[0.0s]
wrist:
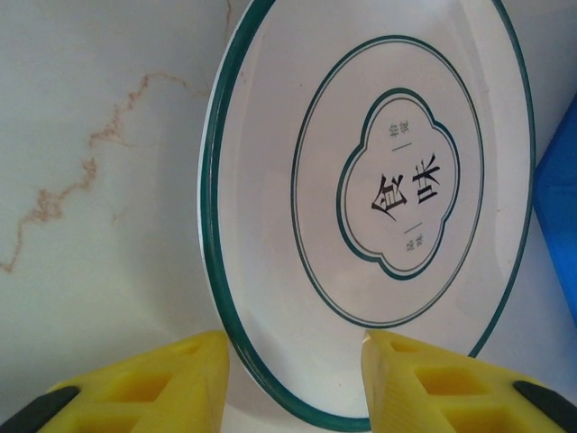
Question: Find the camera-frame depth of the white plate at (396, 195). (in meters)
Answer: The depth is 0.142 meters.

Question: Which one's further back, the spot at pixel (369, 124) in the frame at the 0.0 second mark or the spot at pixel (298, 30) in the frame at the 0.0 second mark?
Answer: The spot at pixel (369, 124) in the frame at the 0.0 second mark is farther.

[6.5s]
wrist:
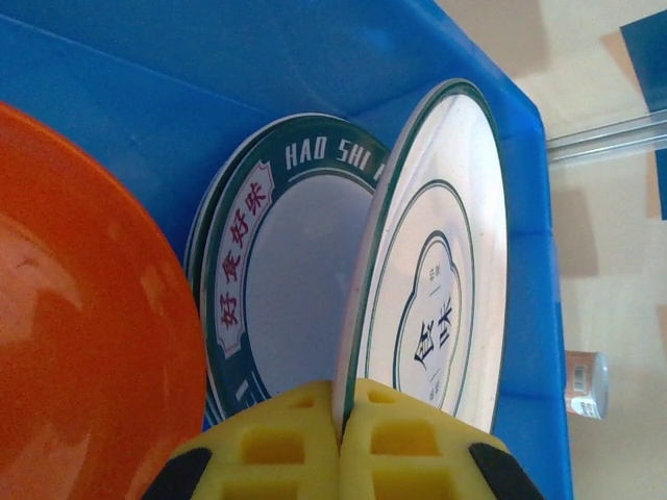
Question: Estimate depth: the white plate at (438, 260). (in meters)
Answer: The depth is 0.150 meters.

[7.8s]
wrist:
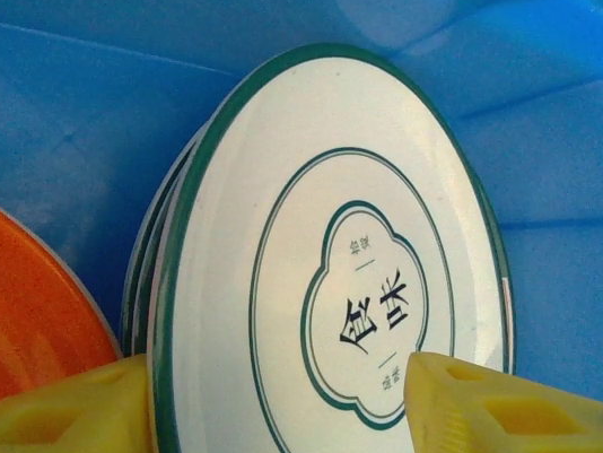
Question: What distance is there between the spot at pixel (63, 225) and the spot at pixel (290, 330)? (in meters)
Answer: I'd say 0.073 meters.

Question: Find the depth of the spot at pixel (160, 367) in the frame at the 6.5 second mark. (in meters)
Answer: The camera is 0.121 meters from the spot at pixel (160, 367) in the frame at the 6.5 second mark.

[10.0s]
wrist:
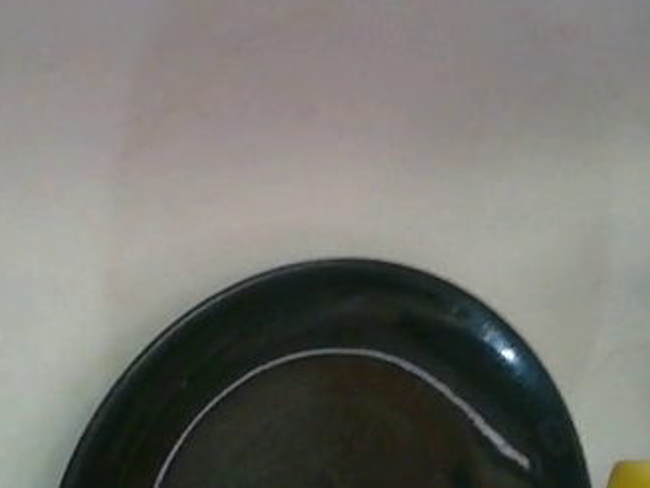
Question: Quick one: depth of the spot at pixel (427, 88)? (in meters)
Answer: The camera is 0.236 meters from the spot at pixel (427, 88).

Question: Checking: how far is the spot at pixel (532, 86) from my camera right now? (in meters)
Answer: Roughly 0.253 meters from the viewpoint.

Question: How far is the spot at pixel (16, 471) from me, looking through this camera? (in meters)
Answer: About 0.178 meters.

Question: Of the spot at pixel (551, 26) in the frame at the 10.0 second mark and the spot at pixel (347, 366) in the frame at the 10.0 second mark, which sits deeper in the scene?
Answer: Probably the spot at pixel (551, 26) in the frame at the 10.0 second mark.

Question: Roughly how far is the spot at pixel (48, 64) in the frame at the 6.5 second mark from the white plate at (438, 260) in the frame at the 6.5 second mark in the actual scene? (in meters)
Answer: Roughly 0.150 meters in a straight line.

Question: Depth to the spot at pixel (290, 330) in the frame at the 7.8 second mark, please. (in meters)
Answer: Approximately 0.121 meters.

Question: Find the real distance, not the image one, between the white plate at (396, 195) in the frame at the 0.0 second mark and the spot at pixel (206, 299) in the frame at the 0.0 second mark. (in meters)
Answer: They're about 0.083 meters apart.

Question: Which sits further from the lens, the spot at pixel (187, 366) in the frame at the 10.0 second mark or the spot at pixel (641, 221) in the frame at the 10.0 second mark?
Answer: The spot at pixel (641, 221) in the frame at the 10.0 second mark is the farther one.

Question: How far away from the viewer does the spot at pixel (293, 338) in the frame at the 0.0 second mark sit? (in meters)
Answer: Looks like 0.114 meters.

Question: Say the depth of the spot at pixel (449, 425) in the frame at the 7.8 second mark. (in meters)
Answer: Estimated at 0.073 meters.

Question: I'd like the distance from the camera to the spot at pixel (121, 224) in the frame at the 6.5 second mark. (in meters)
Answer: I'd estimate 0.114 meters.

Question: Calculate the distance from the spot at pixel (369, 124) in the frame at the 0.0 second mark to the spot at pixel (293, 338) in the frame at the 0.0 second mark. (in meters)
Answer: Best guess: 0.079 meters.

